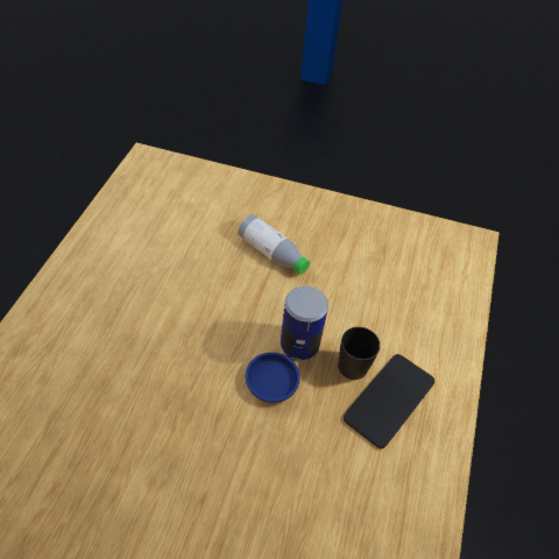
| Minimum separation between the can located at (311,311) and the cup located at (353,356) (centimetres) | 3.1 cm |
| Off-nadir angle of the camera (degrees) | 38° |
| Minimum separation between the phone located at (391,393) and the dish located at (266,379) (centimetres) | 8.0 cm |
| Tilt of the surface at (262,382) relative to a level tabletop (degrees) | 0° |
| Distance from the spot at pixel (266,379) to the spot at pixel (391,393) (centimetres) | 19.7 cm |
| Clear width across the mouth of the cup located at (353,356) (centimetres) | 5.6 cm |
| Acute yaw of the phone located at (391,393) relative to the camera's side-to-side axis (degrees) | 50° |
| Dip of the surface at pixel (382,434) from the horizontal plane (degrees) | 1° |
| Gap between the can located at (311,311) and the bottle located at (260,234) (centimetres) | 10.0 cm |
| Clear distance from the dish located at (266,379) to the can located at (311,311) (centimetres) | 0.8 cm |
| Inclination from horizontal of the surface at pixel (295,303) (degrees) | 1° |
